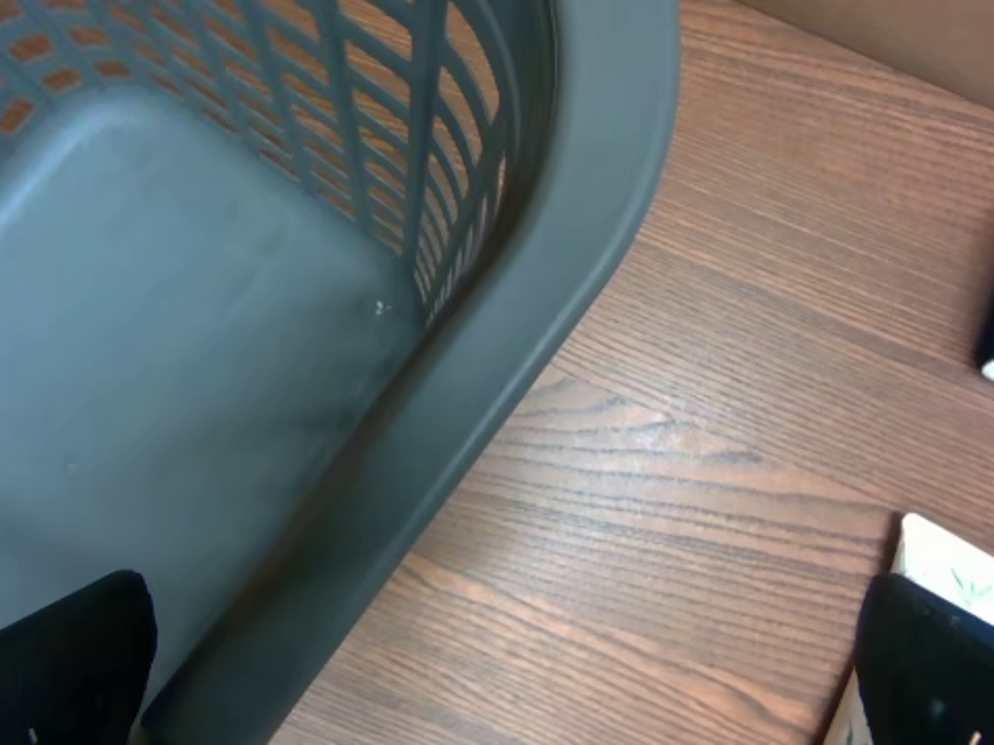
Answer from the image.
depth reading for the basket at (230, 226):
14.3 inches
left or right from the fingertips to the basket:
left
